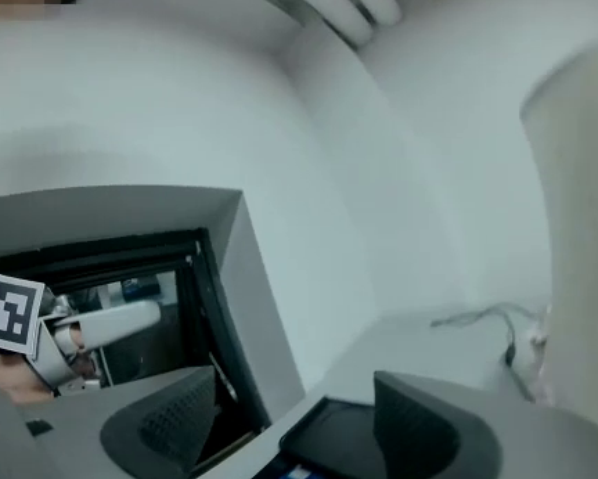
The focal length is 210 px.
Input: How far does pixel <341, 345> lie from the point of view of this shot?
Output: 25.2 in
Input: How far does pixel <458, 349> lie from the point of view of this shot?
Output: 16.8 in
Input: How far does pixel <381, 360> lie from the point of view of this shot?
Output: 20.6 in
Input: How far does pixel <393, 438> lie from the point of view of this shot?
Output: 2.1 in
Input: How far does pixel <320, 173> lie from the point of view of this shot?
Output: 37.3 in
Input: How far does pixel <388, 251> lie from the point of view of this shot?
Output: 35.4 in
